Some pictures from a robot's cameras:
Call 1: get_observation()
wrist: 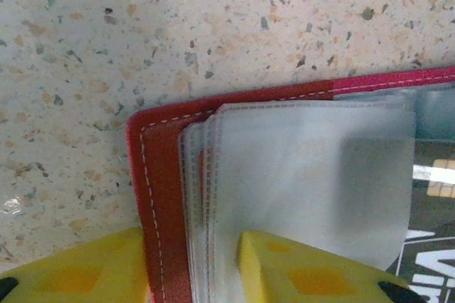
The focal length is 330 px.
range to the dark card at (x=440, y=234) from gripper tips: 0.070 meters
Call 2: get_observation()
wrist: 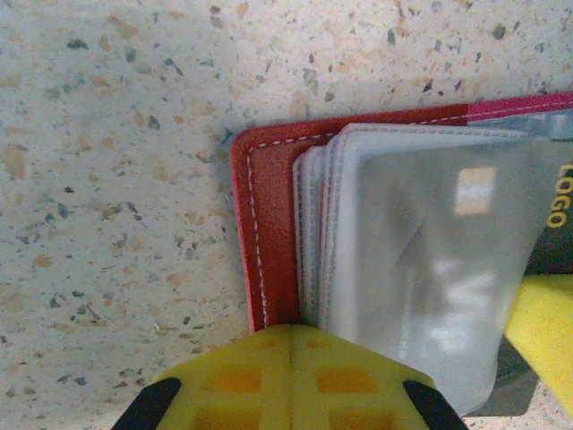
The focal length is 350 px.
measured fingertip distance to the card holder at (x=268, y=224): 0.036 meters
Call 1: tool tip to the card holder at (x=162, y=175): 0.025 meters
